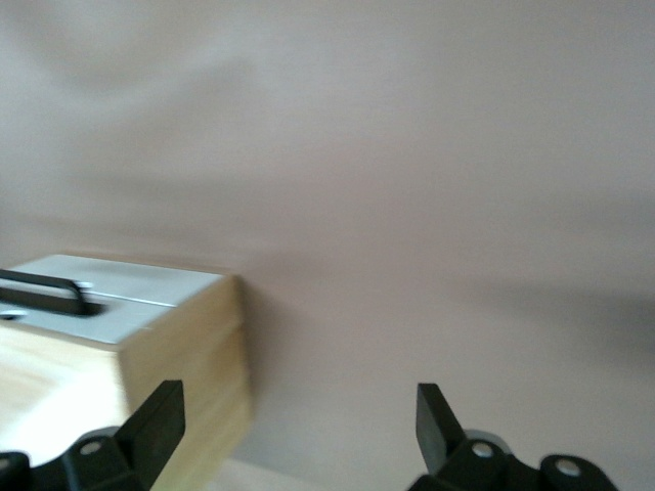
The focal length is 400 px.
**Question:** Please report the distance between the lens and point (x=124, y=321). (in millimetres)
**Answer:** 413

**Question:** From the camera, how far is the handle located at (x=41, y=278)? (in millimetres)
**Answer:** 442

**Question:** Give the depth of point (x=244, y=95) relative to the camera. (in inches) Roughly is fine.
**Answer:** 18

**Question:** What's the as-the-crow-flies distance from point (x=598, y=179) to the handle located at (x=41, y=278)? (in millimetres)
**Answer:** 588

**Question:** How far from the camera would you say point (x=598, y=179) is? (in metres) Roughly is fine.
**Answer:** 0.37

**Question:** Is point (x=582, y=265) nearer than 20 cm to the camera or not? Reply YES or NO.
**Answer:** NO

